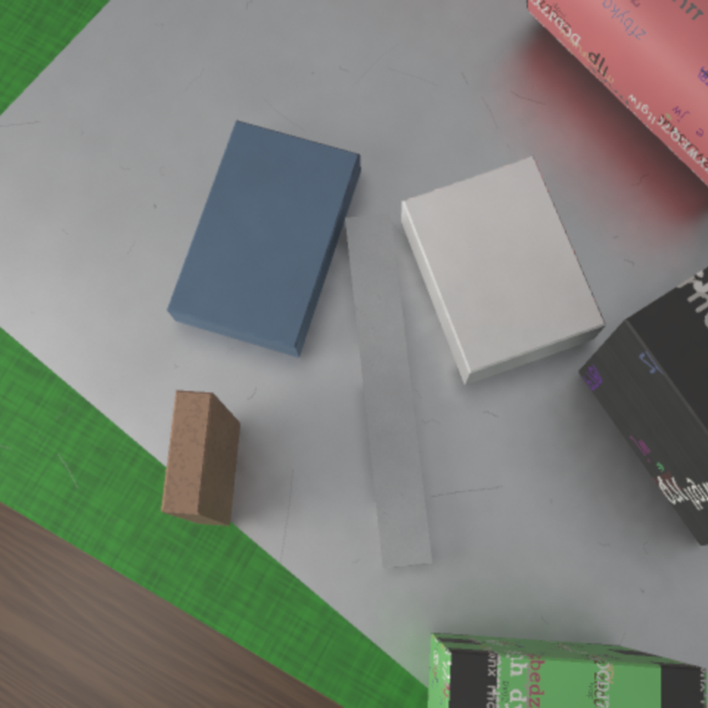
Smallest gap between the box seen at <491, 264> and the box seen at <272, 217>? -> 2 cm
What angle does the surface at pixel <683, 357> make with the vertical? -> 90°
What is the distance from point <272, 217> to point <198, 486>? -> 13 cm
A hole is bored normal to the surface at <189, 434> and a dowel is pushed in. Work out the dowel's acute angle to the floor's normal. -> 0°
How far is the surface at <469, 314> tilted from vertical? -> 90°
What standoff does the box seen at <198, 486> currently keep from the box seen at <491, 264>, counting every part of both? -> 9 cm
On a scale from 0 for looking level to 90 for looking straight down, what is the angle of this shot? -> 77°
